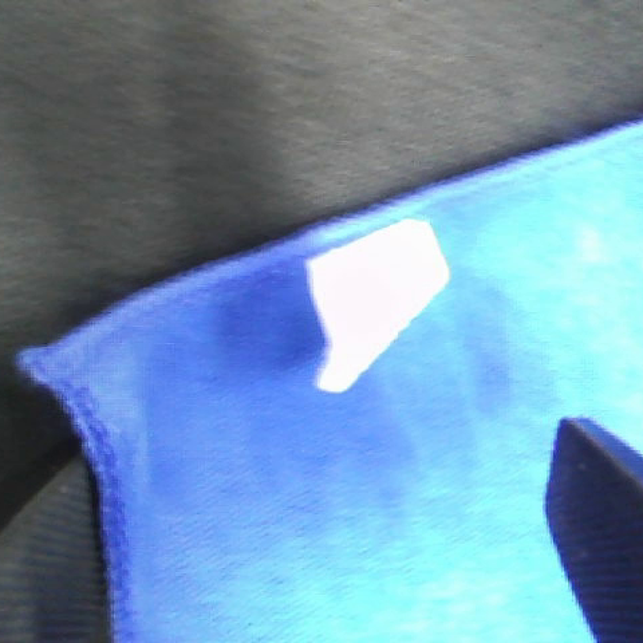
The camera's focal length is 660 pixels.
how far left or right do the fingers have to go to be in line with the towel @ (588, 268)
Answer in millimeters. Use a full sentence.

The arm's lateral step to align the jaws with the towel @ (588, 268) is 56 millimeters to the right.

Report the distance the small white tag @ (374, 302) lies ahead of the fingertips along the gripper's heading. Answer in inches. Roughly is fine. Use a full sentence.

The approach depth from the fingertips to the small white tag @ (374, 302) is about 1 inch.

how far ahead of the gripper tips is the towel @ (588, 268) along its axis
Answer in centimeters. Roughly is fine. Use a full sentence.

To be level with the towel @ (588, 268), the gripper must still advance 4 centimeters.

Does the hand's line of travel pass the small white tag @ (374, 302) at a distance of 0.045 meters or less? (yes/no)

yes

